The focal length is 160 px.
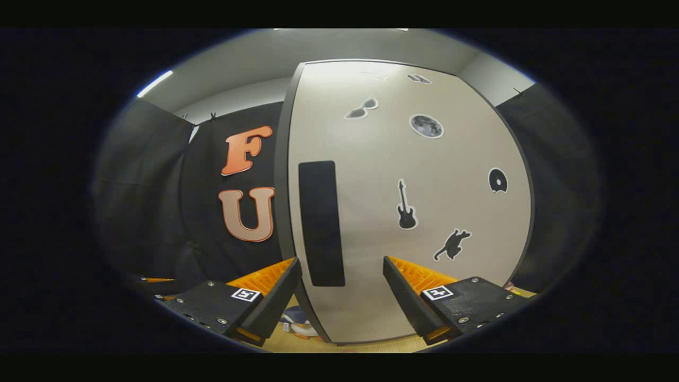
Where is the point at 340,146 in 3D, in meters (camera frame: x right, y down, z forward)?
(0.000, -0.071, 0.167)

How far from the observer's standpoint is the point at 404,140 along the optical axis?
6.40 inches

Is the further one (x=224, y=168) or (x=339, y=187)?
(x=224, y=168)

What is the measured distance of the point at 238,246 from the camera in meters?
0.543

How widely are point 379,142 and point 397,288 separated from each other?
0.540ft

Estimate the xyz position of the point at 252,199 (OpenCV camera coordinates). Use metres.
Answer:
(-0.348, -0.021, 0.574)

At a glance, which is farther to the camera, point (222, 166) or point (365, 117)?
point (222, 166)

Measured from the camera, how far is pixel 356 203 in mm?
166

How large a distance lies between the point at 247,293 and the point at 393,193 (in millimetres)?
165

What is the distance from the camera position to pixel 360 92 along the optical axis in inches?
6.55

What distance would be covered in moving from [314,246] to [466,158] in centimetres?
23.6

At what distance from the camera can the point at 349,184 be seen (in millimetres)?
166

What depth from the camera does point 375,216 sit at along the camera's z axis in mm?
164

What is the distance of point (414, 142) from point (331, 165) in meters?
0.105

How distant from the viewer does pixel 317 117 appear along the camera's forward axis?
0.554 feet

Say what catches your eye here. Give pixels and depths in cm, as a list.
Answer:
- shut cabinet door (414, 212): 16.2 cm

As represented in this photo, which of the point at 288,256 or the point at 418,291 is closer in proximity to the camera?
the point at 418,291

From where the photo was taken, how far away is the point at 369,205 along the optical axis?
0.541ft
